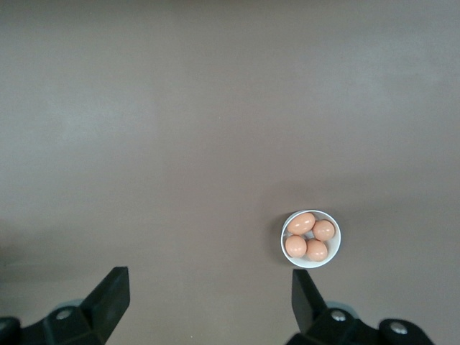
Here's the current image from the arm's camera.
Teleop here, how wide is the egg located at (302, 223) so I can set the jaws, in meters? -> 0.035 m or so.
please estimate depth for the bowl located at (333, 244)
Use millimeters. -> Around 553 mm.
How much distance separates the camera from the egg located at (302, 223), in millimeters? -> 544 mm from the camera.
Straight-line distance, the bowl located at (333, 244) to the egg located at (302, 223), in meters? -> Best guess: 0.078 m.
